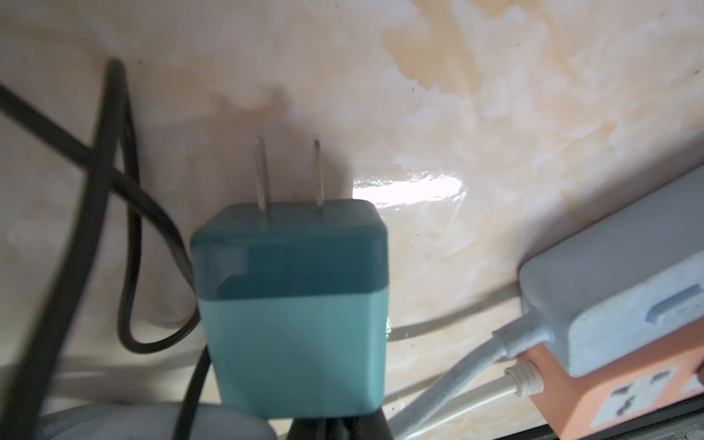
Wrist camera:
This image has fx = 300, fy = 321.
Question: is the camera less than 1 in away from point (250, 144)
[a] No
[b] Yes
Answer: a

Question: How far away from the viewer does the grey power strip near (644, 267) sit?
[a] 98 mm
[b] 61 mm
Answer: a

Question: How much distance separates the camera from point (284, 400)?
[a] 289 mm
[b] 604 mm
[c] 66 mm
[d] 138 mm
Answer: c

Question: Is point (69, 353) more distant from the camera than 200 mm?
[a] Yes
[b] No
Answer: b

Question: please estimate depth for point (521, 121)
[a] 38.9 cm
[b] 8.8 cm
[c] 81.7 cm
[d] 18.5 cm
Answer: b

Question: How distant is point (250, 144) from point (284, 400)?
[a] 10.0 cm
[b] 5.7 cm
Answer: b

